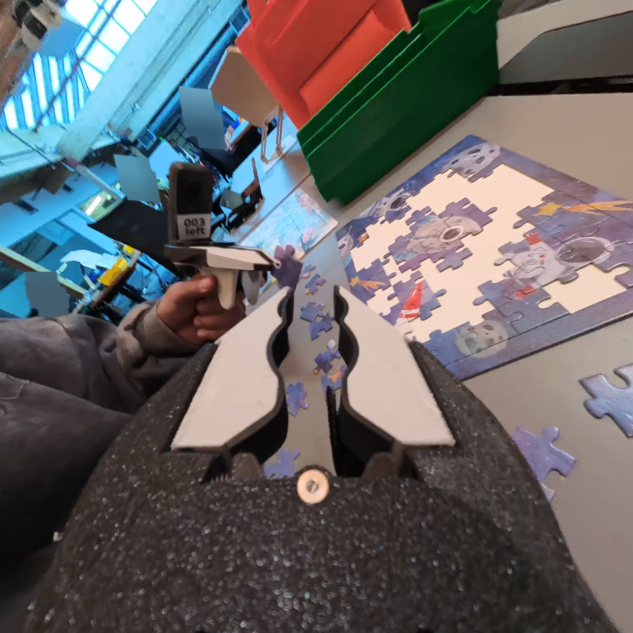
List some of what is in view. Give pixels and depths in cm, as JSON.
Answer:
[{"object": "grey tabletop", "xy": [535, 115], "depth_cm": 29.3}]

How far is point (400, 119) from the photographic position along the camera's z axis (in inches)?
14.88

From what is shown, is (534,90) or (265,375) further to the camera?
(534,90)

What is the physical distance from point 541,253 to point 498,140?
188mm

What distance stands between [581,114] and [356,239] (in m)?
0.245

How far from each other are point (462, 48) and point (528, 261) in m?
0.319

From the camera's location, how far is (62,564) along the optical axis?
0.148 ft

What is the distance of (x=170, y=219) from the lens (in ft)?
0.990

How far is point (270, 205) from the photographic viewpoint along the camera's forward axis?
74.7 cm

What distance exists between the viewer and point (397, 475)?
6.5cm

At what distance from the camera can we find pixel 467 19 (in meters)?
0.316

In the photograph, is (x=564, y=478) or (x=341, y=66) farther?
(x=341, y=66)

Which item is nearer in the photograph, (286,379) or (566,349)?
(566,349)

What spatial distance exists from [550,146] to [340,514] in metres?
0.363

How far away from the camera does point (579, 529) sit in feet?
0.403

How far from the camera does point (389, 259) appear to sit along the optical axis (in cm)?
31.3

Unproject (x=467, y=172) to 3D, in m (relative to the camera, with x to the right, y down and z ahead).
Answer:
(0.175, -0.167, 0.311)

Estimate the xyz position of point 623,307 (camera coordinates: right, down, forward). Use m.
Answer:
(0.180, -0.005, 0.157)
